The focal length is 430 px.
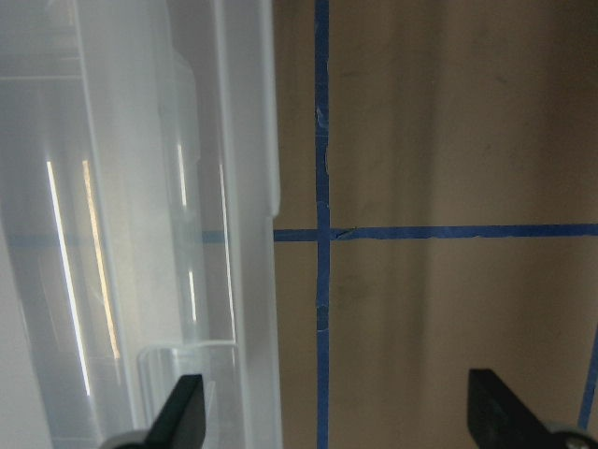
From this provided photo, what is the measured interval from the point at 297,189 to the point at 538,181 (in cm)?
18.6

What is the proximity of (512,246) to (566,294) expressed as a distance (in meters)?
0.07

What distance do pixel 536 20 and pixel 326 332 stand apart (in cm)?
28.4

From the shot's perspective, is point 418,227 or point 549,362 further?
point 549,362

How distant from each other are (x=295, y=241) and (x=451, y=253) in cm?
12.6

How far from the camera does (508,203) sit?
1.115ft

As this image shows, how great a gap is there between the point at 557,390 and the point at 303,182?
29.5 cm

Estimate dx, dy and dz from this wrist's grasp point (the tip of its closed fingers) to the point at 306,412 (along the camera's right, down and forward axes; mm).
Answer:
(-6, 112, 230)

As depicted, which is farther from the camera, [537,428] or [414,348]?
[414,348]

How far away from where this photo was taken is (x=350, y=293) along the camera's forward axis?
359 mm

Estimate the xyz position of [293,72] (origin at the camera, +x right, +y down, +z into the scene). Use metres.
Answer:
(-0.005, -0.109, 0.312)

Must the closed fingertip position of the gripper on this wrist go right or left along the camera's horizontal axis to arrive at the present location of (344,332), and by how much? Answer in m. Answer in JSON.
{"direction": "right", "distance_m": 0.025}

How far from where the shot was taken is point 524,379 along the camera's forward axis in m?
0.38

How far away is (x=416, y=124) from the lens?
0.32 meters

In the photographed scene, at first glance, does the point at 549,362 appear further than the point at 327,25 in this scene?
Yes

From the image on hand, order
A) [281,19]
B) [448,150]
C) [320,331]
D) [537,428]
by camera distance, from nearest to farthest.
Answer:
[537,428]
[281,19]
[448,150]
[320,331]

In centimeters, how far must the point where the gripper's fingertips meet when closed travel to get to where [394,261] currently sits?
20.4

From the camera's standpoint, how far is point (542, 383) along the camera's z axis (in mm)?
384

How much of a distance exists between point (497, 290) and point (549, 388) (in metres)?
0.11

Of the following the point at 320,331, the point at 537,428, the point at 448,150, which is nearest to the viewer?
the point at 537,428

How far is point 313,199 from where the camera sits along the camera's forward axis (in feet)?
1.11

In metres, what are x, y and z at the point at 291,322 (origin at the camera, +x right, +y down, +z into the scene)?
(-0.008, 0.082, 0.366)

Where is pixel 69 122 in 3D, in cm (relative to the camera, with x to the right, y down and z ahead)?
(-16.5, -7.3, 30.9)

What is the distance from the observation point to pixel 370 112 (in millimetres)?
320

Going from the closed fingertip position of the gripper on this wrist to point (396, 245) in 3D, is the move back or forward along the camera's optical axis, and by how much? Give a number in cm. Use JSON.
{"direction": "forward", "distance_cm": 18.8}

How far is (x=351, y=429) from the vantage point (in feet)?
1.30

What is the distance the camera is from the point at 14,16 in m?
0.29
